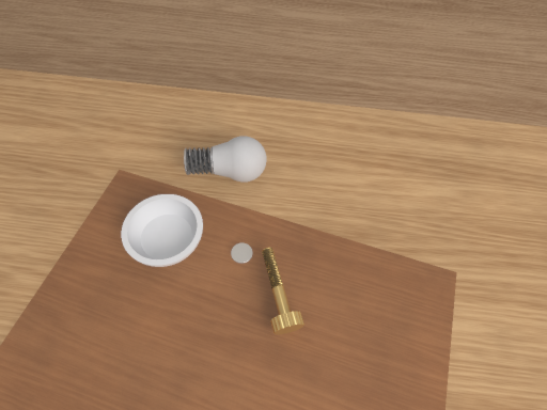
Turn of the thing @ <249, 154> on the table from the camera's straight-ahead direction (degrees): 83
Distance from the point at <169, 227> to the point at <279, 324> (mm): 129
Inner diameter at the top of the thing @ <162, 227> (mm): 57
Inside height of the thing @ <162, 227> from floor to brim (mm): 16
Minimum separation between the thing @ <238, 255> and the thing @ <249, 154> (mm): 58
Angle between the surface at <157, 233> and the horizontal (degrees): 0
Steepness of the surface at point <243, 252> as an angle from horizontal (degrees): 0
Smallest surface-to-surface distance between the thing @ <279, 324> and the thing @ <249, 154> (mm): 70
